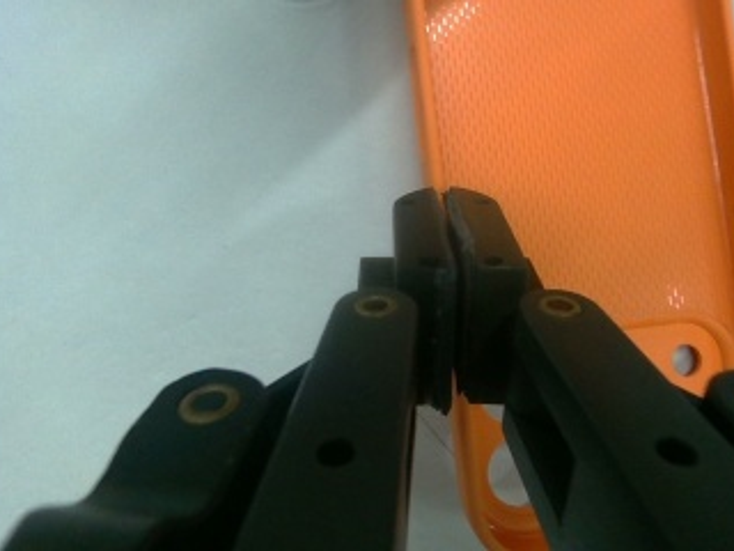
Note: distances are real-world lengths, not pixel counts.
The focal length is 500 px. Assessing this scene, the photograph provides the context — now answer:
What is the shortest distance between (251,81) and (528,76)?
68 mm

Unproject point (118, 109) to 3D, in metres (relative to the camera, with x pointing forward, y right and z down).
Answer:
(0.130, -0.062, -0.042)

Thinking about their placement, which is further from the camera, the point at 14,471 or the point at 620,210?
the point at 14,471

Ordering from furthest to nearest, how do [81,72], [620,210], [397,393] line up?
[81,72]
[620,210]
[397,393]

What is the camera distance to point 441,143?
0.11 metres

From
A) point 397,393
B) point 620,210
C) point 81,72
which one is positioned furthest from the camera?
point 81,72

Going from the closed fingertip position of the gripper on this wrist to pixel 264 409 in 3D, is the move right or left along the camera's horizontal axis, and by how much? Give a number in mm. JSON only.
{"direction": "left", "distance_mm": 26}

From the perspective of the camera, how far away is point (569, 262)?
0.11 m

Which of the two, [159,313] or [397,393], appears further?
[159,313]

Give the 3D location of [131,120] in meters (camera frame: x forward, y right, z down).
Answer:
(0.130, -0.059, -0.039)

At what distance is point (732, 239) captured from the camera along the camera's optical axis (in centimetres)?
11.5

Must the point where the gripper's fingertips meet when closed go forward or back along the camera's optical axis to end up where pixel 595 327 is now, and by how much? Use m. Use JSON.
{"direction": "back", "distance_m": 0.037}

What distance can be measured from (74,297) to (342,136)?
79 millimetres

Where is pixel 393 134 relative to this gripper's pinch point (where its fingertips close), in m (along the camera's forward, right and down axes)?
(0.017, -0.006, -0.031)

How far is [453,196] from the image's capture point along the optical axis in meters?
0.10

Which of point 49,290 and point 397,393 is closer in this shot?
point 397,393

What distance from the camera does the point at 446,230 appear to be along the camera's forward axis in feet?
0.31

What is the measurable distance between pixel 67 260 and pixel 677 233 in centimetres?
15.0

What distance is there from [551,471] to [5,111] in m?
0.15

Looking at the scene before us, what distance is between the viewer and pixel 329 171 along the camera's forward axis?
0.12 m

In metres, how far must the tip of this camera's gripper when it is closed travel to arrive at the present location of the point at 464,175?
0.02

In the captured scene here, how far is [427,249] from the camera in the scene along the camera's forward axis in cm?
8.6

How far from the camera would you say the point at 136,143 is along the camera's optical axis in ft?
0.43

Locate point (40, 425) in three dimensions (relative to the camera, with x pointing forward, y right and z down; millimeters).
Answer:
(131, -82, 38)

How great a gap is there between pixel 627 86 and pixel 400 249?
0.256 feet

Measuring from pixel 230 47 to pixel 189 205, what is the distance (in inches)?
1.62

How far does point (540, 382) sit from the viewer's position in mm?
67
